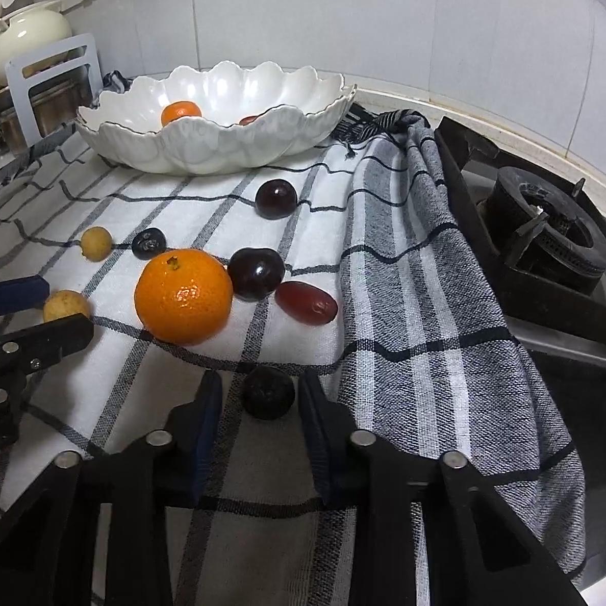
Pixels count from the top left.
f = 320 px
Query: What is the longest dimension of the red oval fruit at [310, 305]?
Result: 0.033 metres end to end.
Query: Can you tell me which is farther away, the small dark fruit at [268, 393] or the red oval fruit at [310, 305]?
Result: Looks like the red oval fruit.
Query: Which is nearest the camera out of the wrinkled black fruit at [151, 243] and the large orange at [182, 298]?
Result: The large orange.
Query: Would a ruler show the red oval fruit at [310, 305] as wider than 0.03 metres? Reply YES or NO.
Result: NO
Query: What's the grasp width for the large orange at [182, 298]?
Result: 0.044 metres, roughly.
